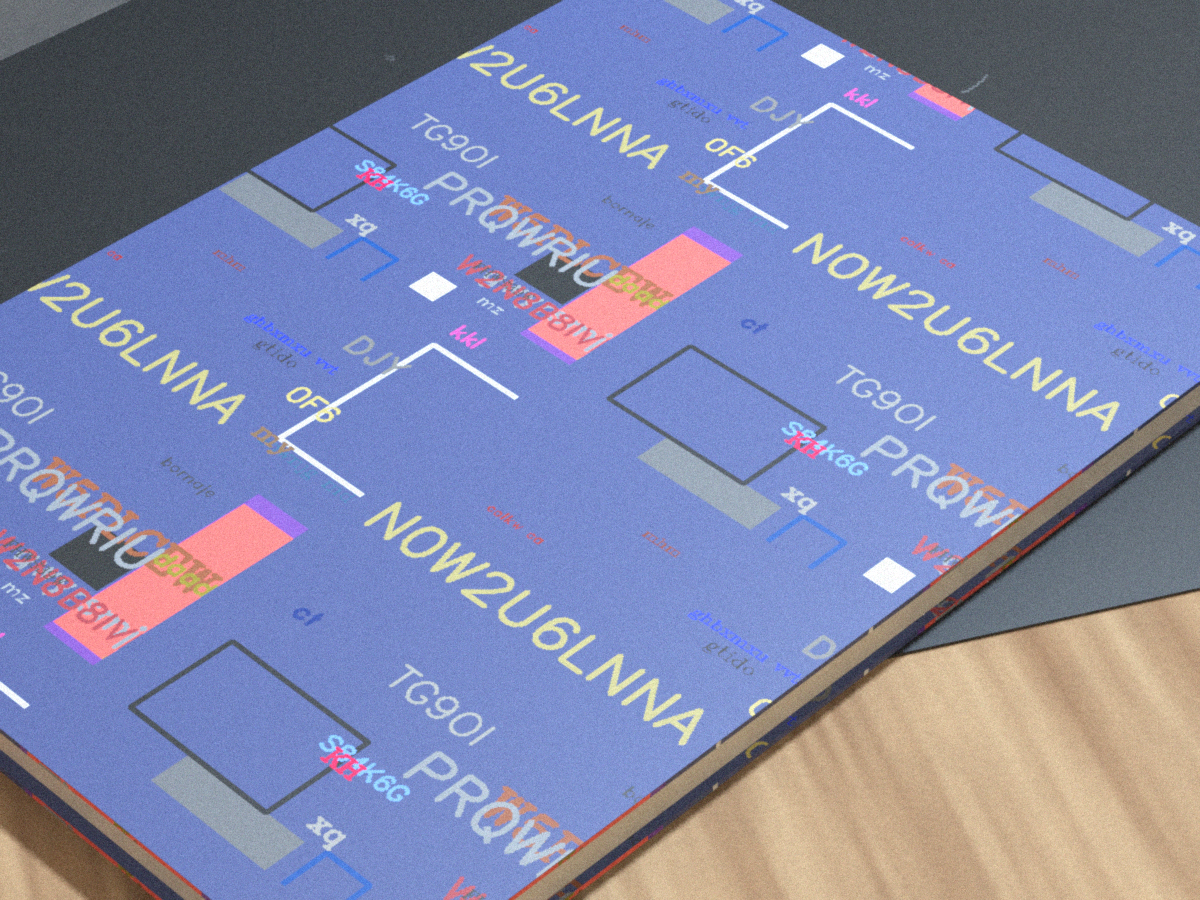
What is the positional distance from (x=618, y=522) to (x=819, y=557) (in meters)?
0.03

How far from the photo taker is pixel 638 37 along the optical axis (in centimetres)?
55.6

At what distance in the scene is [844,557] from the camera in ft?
1.50

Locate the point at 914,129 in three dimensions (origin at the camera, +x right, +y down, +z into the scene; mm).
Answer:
(51, -52, 538)

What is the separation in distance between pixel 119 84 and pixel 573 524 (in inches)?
5.62

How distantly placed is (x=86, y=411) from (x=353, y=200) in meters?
0.06

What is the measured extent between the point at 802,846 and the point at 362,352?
0.11 metres

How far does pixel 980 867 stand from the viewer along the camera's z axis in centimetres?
42.8

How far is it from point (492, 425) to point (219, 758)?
76 mm

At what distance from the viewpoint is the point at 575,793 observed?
423mm

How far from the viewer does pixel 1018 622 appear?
0.46 metres

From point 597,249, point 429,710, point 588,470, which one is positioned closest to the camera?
point 429,710

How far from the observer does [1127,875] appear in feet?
1.40

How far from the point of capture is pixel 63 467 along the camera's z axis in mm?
468

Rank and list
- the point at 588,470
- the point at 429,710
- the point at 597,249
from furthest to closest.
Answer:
the point at 597,249
the point at 588,470
the point at 429,710

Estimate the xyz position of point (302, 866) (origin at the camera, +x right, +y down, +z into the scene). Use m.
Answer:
(-0.037, 0.052, 0.412)

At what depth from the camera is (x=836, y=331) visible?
497 mm

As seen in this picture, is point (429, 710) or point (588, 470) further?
point (588, 470)

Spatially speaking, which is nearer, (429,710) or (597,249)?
(429,710)

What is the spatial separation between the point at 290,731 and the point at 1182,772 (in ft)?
0.39

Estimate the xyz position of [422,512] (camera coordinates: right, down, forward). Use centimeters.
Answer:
(-2.5, 0.9, 46.3)

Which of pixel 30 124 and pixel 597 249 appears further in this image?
pixel 30 124

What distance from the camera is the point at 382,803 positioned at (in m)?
0.42
